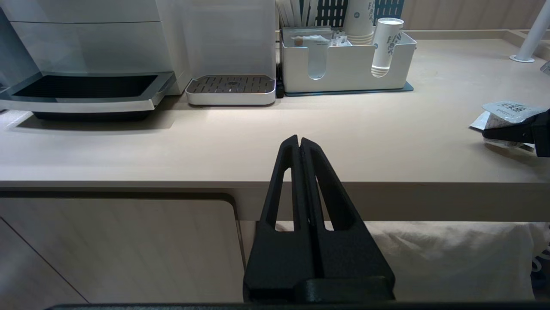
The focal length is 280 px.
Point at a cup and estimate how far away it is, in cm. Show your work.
Position in the image: (388, 25)
Edges: (373, 40), (396, 44)
Size in pixels = √((396 − 373)² + (44 − 40)²) = 23 px
Real size ≈ 4.7 cm
Depth = focal length × real size ÷ size in pixels = 280 × 4.7 ÷ 23 = 57.2 cm
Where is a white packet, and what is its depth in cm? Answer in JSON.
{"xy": [510, 113], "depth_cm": 43.2}
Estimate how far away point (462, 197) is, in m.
0.421
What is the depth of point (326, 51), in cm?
57.0
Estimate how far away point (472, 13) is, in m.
0.893
